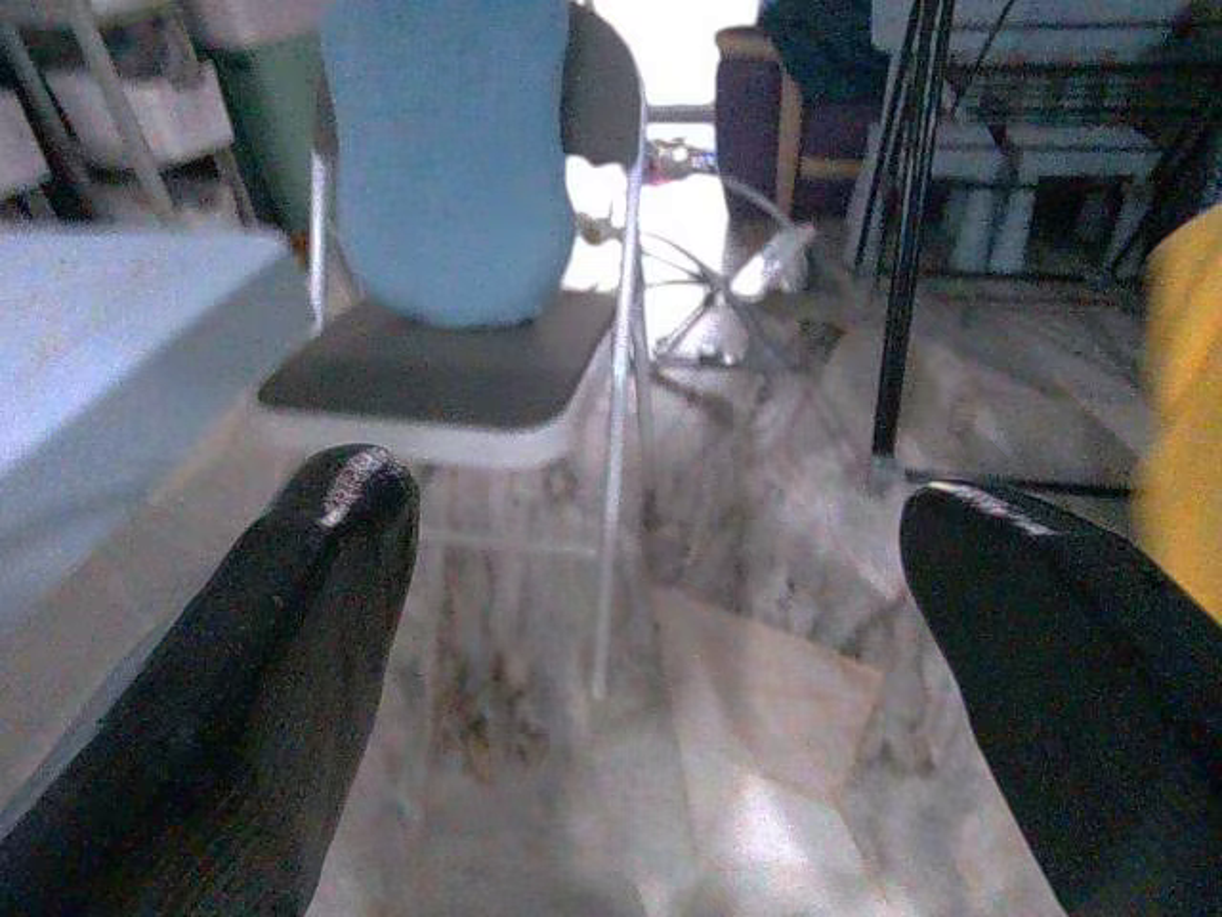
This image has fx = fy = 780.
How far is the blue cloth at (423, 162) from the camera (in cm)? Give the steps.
Actual size: about 24.3 cm
Edge pixels: (340, 165), (561, 159)
Apparent size = sqrt((561 - 340)^2 + (165 - 159)^2) = 221 px
Depth = focal length * actual size / apparent size = 780 * 24.3 / 221 = 85.8 cm
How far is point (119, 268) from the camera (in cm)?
33.8
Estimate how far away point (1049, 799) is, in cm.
7.6
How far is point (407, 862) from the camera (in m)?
0.797
